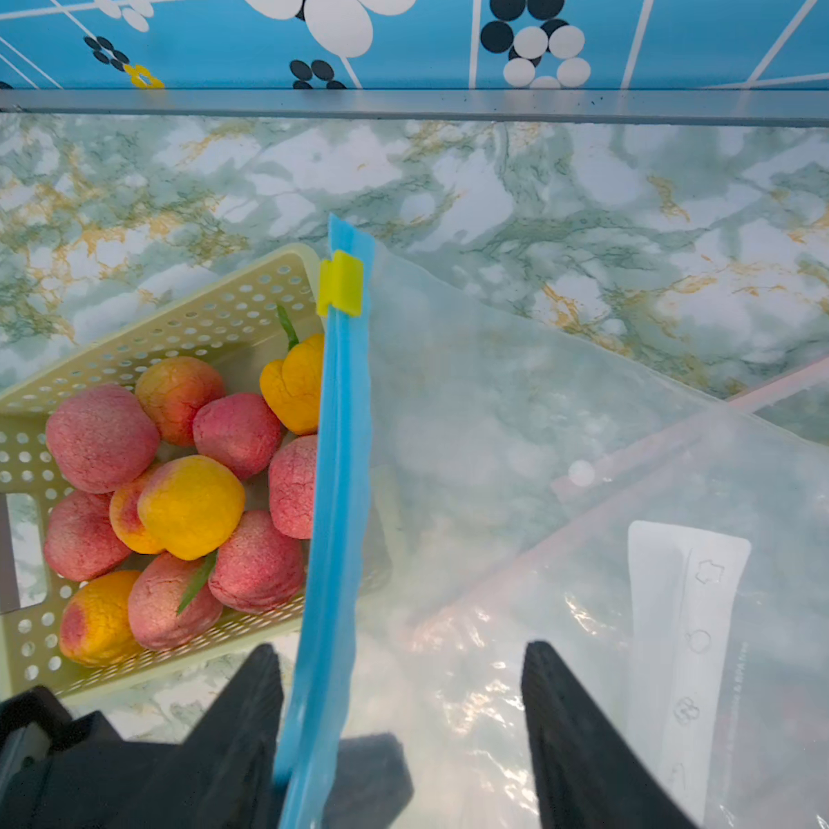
Input: What is the lateral distance, with direction, from the gripper tips to the pink zipper at (x=776, y=387)? Round it.
Output: 10 inches right
Input: Which vertical adjustment, up or down in the camera picture, aims the jaws straight at the yellow slider at (x=341, y=284)?
Output: up
Input: What is the Euclidean distance from the gripper fingertips to the cream perforated basket at (x=15, y=445)? Round it.
Output: 16 inches
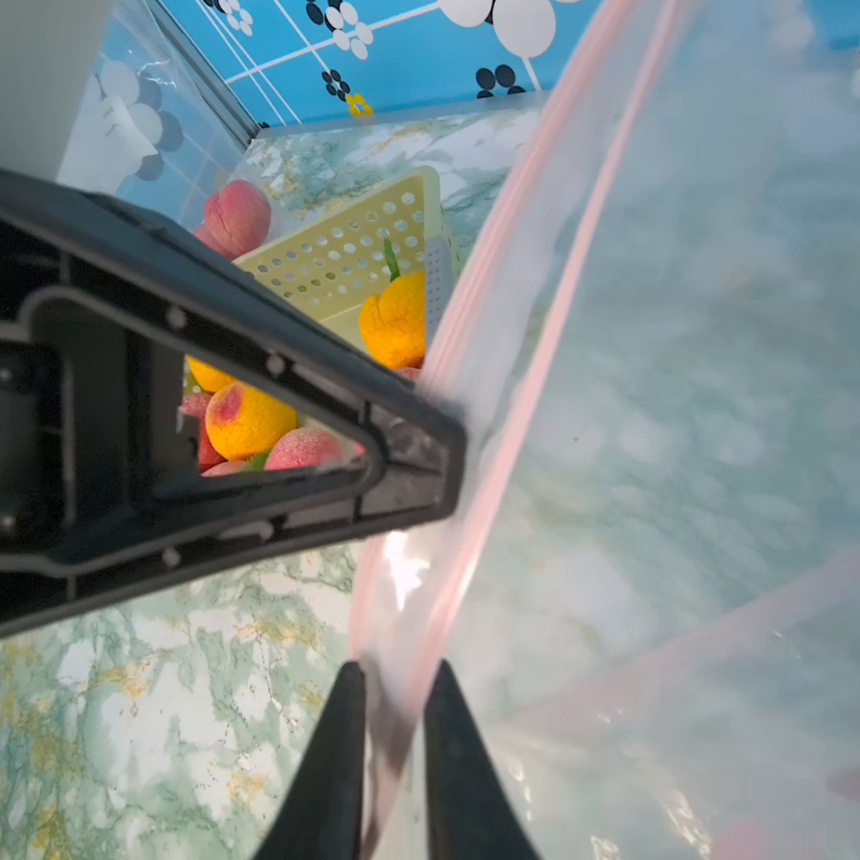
Input: What is the Euclidean distance from the gripper fingertips to the orange fruit at (x=398, y=321)? Round it.
Output: 9 inches
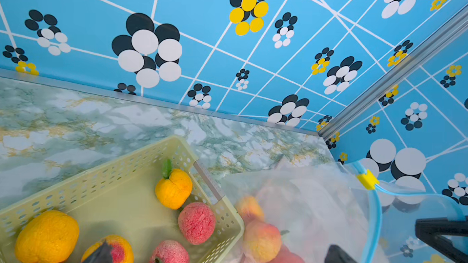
Input: What is the Euclidean distance from the gripper fingertips to the green stem at (x=167, y=169)? Round it.
Output: 14 inches
